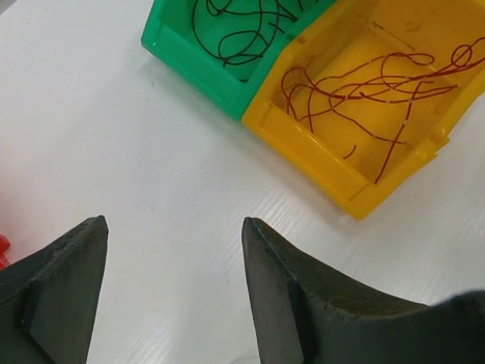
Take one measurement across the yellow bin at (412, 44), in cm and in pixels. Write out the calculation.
Actual size: about 12.0 cm
Edges: (320, 17), (451, 129)
Size in pixels = sqrt((451 - 320)^2 + (129 - 17)^2) = 172 px
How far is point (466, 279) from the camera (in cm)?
29.7
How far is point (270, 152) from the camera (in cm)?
34.8
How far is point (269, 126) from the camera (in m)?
0.31
